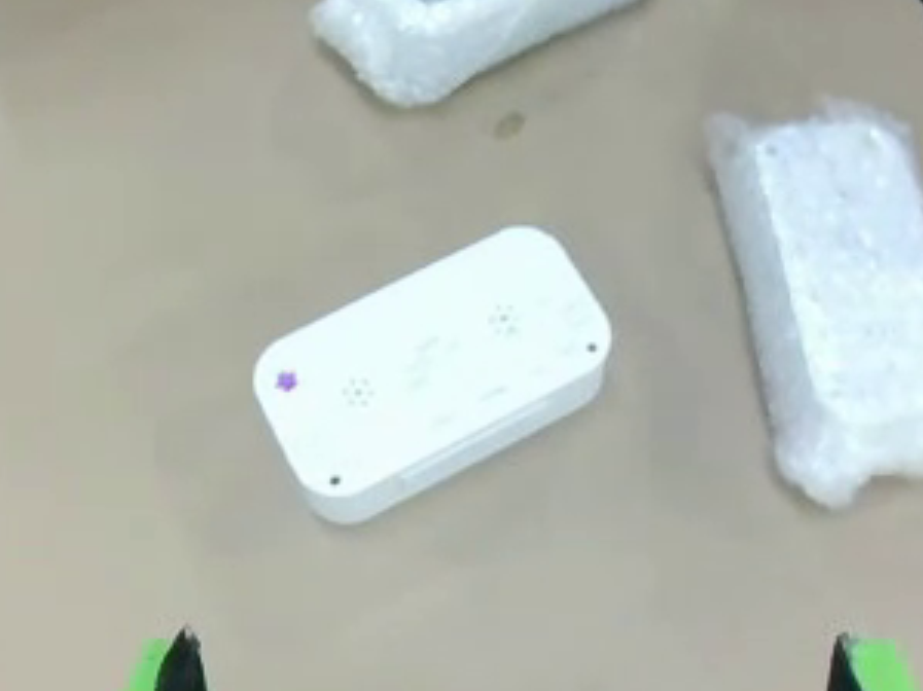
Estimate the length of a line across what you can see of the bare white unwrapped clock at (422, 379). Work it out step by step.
True span ≈ 13.6 cm
Opposite edges: (283, 449), (595, 293)
Apparent span = √((595 - 283)² + (449 - 293)²) = 349 px
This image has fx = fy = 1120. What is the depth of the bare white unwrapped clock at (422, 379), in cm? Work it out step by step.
Depth = focal length × true span / apparent span = 1120 × 13.6 / 349 = 43.6 cm
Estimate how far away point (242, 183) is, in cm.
51.7
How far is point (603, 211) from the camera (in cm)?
51.0
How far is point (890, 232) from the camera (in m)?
0.444
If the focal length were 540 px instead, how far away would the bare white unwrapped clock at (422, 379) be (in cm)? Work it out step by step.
Depth = focal length × true span / apparent span = 540 × 13.6 / 349 = 21.0 cm
